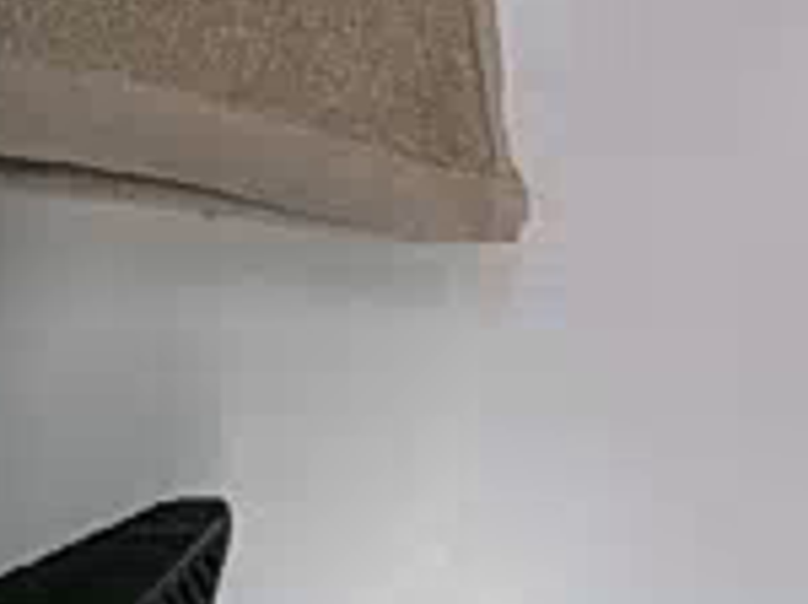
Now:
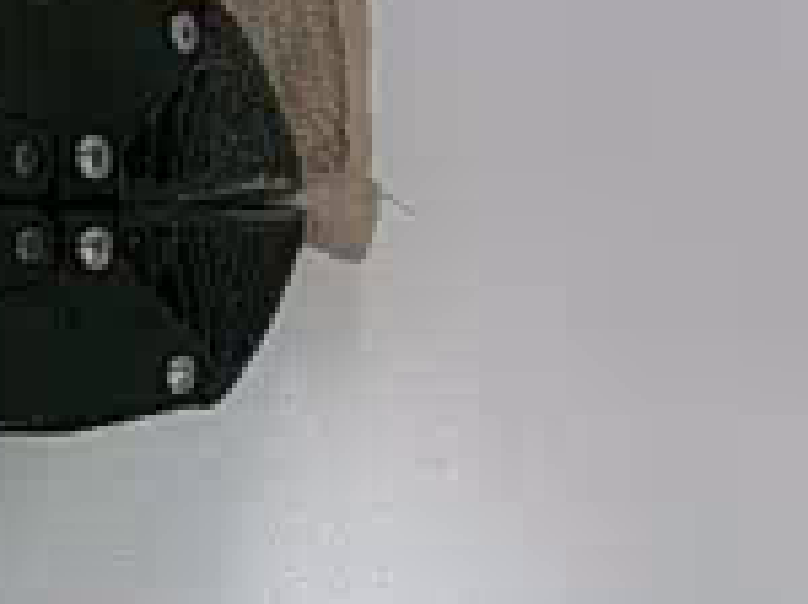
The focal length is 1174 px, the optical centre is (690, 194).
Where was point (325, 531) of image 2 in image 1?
[513, 462]
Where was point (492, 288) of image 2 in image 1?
[615, 265]
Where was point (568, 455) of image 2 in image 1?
[690, 405]
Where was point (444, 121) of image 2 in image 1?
[562, 129]
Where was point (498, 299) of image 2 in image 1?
[620, 274]
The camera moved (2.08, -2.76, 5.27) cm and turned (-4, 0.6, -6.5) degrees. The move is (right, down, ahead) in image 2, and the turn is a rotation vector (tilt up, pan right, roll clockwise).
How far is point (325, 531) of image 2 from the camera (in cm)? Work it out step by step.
Match in image 1: (513, 462)
Lens distortion: small
With the camera's turn undone = (513, 462) rotated by (4, -0.6, 6.5) degrees = (478, 355)
Disparity in y = 355 - 531 = -176 px
Pixels from centre = 355 - 194 = 161 px
Depth = (focal length × move down - pixels from centre × move ahead) / disparity = (1174 × (-2.76) - 161 × 5.27) / (-176) = (-3240.24 - 848.47) / (-176) = -4088.71 / (-176) = 23.2 cm
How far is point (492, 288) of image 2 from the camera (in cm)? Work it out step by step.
Match in image 1: (615, 265)
Lens distortion: small
With the camera's turn undone = (615, 265) rotated by (4, -0.6, 6.5) degrees = (600, 174)
Disparity in y = 174 - 288 = -114 px
Pixels from centre = 174 - 194 = -20 px
Depth = (focal length × move down - pixels from centre × move ahead) / disparity = (1174 × (-2.76) - (-20) × 5.27) / (-114) = (-3240.24 - (-105.4)) / (-114) = -3134.84 / (-114) = 27.5 cm
